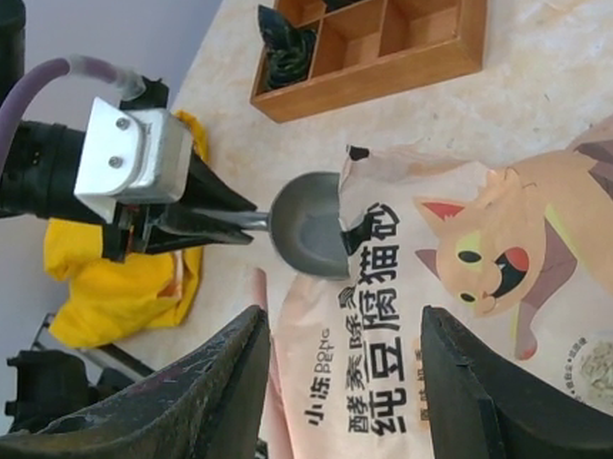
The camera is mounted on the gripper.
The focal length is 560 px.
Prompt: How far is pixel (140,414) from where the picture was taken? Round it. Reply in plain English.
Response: That's 0.08 meters.

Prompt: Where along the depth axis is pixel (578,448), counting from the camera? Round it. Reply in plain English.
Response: Roughly 0.05 meters.

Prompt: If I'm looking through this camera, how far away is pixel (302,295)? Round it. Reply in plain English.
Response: Around 0.43 meters.

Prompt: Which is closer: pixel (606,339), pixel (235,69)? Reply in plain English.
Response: It looks like pixel (606,339) is nearer.

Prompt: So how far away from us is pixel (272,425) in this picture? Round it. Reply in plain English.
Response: That's 0.39 meters.

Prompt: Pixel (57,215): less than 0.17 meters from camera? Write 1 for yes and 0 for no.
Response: 0

